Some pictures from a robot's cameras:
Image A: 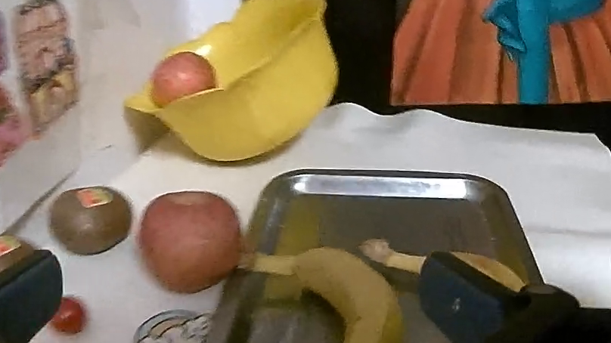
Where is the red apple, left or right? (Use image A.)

Left.

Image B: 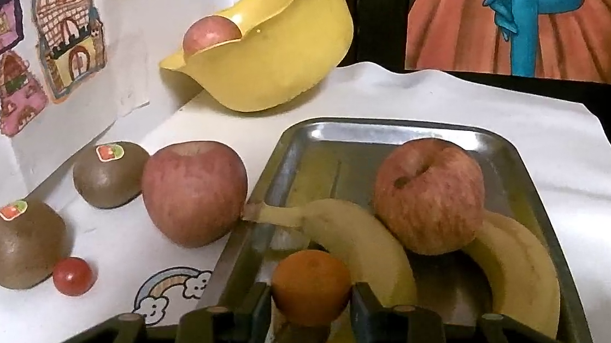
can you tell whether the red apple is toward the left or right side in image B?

Left.

